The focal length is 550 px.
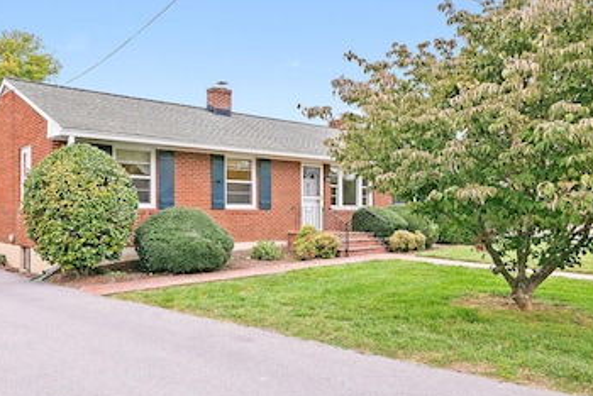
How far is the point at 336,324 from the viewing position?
7187mm

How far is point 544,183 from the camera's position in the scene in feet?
19.1

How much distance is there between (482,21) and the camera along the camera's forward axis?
7.25 meters

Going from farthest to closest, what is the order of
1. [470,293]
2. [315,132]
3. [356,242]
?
[315,132], [356,242], [470,293]

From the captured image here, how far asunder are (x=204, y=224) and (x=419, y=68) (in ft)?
21.5

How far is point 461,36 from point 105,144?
8.56m

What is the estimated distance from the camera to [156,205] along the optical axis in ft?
44.4

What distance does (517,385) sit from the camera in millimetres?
5058

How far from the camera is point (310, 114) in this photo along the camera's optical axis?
29.0ft

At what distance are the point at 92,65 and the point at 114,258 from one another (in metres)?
12.2

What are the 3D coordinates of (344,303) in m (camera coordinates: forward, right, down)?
(8.44, 0.70, 1.61)

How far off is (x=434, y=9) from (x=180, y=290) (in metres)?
6.14

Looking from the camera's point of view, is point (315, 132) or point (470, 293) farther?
point (315, 132)

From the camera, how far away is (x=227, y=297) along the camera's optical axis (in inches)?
361

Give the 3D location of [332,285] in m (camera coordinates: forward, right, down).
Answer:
(10.15, 0.63, 1.60)

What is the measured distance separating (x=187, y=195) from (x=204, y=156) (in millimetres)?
1226

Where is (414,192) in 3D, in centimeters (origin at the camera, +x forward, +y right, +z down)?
(712, 143, -6)

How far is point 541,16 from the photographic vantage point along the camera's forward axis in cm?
619

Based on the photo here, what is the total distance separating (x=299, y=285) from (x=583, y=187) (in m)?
5.58

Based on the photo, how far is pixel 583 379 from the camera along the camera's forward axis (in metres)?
5.16

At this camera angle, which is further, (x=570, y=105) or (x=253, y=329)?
(x=253, y=329)

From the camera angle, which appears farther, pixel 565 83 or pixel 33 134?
pixel 33 134

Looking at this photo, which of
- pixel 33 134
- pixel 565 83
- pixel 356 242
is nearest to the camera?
pixel 565 83
